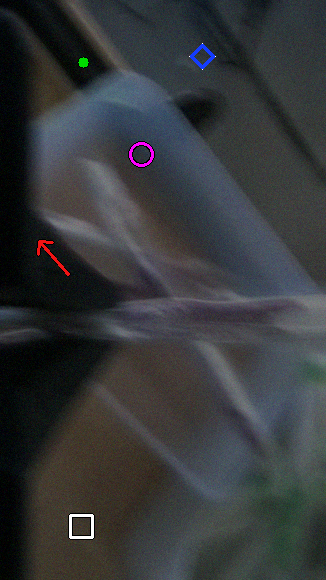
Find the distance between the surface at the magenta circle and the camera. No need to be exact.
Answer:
22 centimetres
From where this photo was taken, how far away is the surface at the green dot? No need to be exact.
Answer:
22 centimetres
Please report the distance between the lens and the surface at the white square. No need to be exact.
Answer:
19 centimetres
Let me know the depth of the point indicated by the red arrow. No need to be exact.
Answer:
6 centimetres
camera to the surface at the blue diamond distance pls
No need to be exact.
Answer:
145 centimetres
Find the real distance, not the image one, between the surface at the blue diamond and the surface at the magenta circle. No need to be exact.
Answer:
153 centimetres
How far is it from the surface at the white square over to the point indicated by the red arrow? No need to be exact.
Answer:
19 centimetres
